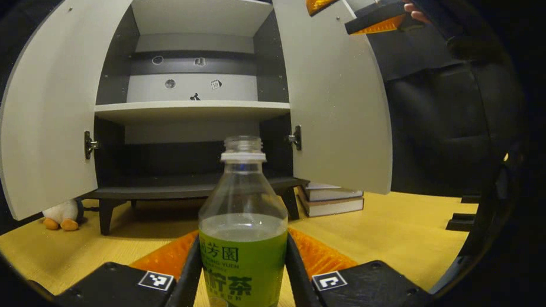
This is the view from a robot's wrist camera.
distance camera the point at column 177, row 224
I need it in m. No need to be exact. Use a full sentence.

From the lens, the point at column 177, row 224 is about 0.41 metres away.

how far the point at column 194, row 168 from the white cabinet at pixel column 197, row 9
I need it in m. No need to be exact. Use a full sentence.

A string stretched from the point at column 194, row 168 to the white cabinet at pixel column 197, row 9 would measure 0.63 metres.

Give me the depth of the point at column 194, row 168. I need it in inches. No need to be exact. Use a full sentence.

The range from the camera to the point at column 194, row 168 is 23 inches.

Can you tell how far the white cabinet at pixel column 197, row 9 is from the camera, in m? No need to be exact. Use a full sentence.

The white cabinet at pixel column 197, row 9 sits 0.41 metres from the camera.

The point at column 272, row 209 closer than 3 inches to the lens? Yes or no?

no

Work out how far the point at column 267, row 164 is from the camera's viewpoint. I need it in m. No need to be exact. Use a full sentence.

The point at column 267, row 164 is at a depth of 0.59 metres.

